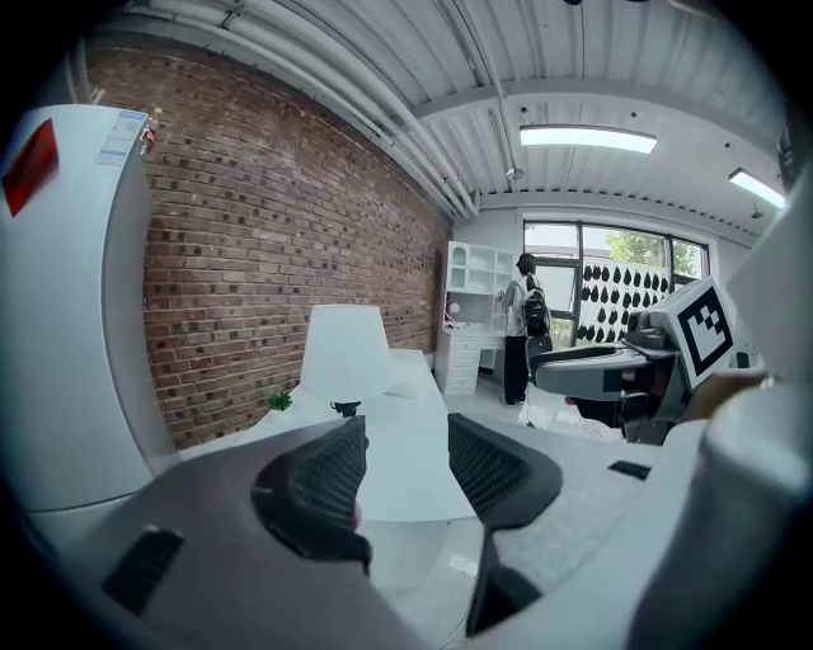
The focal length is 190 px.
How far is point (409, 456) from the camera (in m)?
0.430
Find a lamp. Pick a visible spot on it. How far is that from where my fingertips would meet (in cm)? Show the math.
Where the fingertips would meet: at (422, 411), depth ≈ 11.0 cm
Lamp: at (346, 356), depth ≈ 33.9 cm
Forward = object depth − fingertip depth = 33.9 − 11.0 = 22.9 cm
Right of the fingertips ≈ -12.3 cm
Down from the fingertips ≈ 0.6 cm
Total distance = √(forward² + right² + down²) = √(22.9² + (-12.3)² + 0.6²) = 26.0 cm
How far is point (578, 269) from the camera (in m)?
2.372
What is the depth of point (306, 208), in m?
1.026
